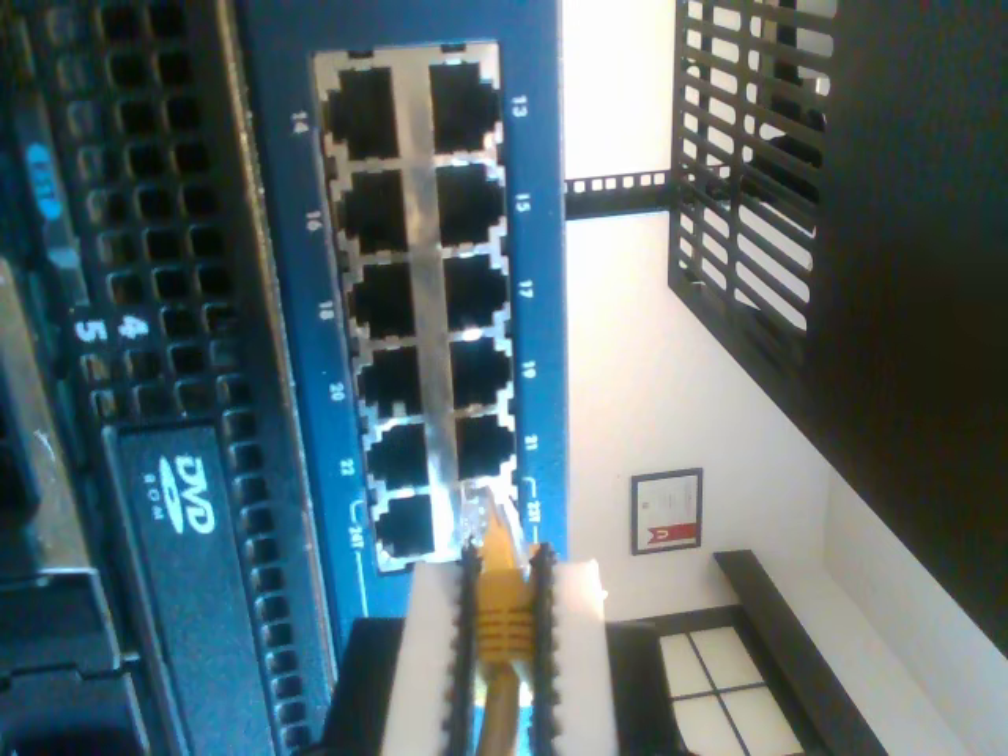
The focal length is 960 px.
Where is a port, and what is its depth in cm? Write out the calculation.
Location: (466, 101)
Endpoints: (462, 63), (469, 149)
Apparent size = sqrt((469 - 462)**2 + (149 - 63)**2) = 86 px
True size ~ 1.2 cm
Depth = focal length * true size / apparent size = 960 * 1.2 / 86 = 13.4 cm
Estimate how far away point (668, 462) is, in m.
3.18
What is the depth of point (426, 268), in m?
0.14
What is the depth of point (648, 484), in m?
3.21
